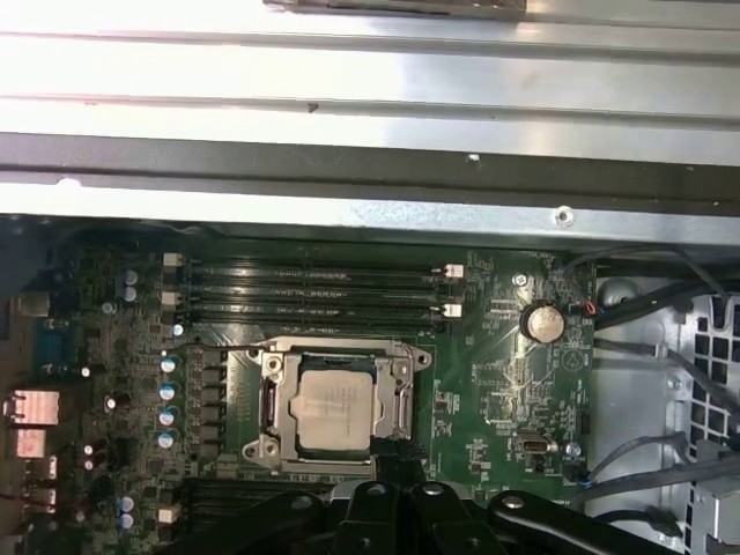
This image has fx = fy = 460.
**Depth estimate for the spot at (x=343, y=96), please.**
About 28.3 centimetres from the camera.

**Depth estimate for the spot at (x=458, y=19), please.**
About 28.2 centimetres from the camera.

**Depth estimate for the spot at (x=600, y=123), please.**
About 28.2 centimetres from the camera.

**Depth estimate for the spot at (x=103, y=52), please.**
About 27.8 centimetres from the camera.

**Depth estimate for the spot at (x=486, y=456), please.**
About 26.1 centimetres from the camera.

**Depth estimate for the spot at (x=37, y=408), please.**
About 22.8 centimetres from the camera.

